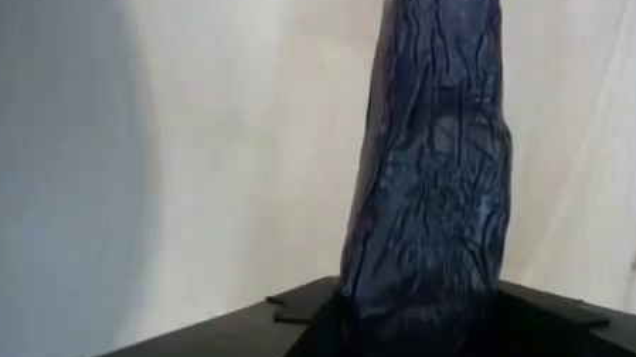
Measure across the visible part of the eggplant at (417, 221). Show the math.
Physical size ~ 3.1 cm
Edges: (349, 220), (507, 224)
Size in pixels = sqrt((507 - 349)**2 + (224 - 220)**2) = 158 px
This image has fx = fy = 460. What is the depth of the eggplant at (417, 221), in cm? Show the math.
Distance = focal length * physical size / size in pixels = 460 * 3.1 / 158 = 9.0 cm
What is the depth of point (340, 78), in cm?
16.9
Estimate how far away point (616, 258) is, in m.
0.173
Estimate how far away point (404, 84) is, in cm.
8.9
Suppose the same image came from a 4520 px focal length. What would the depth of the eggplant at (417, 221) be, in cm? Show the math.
Distance = focal length * physical size / size in pixels = 4520 * 3.1 / 158 = 88.7 cm
